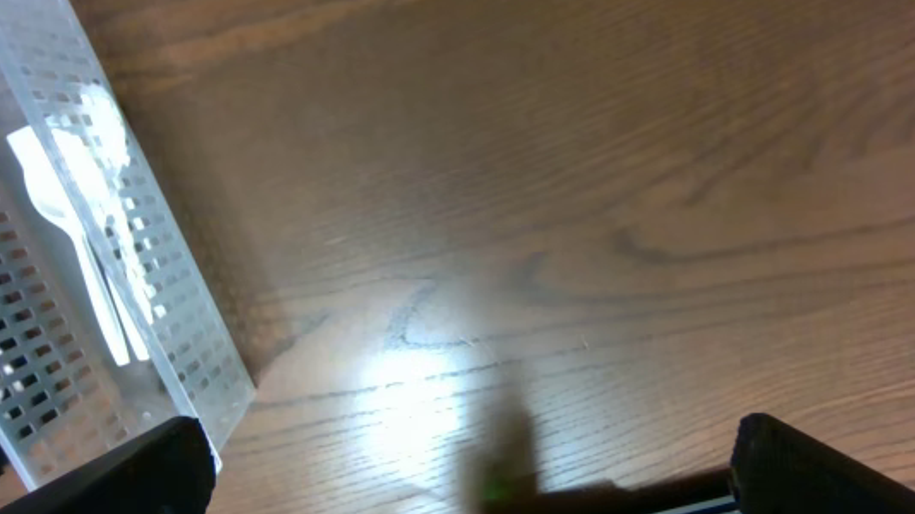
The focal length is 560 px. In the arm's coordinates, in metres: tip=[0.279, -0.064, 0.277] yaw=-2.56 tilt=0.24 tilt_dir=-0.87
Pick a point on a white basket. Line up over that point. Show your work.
White basket: at (11, 76)
Going straight down, the gripper lands at: (475, 226)
Offset right in the image ≈ -0.238 m
Offset up in the image ≈ 0.088 m
Image right, in the arm's axes = (cos(yaw), sin(yaw)) = (cos(-2.56), sin(-2.56)) = (-0.836, -0.549)
Image up, in the arm's axes = (-sin(yaw), cos(yaw)) = (0.549, -0.836)
Move = offset right × image right + offset up × image up = -0.238 × (-0.836, -0.549) + 0.088 × (0.549, -0.836) = (0.247, 0.057) m
New position = tip + move = (0.279, -0.064) + (0.247, 0.057) = (0.526, -0.007) m
Length of the move = √(0.247² + 0.057²) = 0.253 m
Lined up already (within 0.02 m)? 0.253 ≥ 0.02, so no
